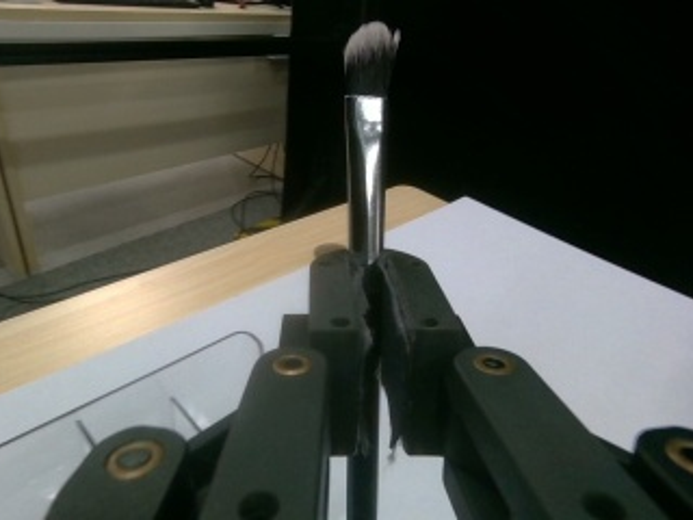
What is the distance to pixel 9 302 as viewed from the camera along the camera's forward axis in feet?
4.263

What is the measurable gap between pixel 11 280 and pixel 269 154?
1.155 m

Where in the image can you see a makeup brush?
[364,163]

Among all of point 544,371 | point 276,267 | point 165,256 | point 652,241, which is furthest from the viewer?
point 165,256

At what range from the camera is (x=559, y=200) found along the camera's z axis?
109.1 centimetres

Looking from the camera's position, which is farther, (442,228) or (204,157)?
(204,157)

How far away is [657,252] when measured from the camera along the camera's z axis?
38.16 inches

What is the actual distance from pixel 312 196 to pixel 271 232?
1096 mm

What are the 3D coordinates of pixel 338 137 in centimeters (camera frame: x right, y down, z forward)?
(-2.7, -40.5, 155.4)

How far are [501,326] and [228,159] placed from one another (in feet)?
6.742

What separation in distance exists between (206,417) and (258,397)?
0.184 metres

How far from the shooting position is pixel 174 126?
5.120 ft

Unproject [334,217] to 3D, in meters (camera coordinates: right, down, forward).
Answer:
(-0.016, -0.055, 0.612)

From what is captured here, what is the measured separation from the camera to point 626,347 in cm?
44.5

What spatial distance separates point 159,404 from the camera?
0.689ft

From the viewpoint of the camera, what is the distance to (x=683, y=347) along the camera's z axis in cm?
45.9

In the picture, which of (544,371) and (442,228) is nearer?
(544,371)

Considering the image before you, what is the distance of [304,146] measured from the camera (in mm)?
1490
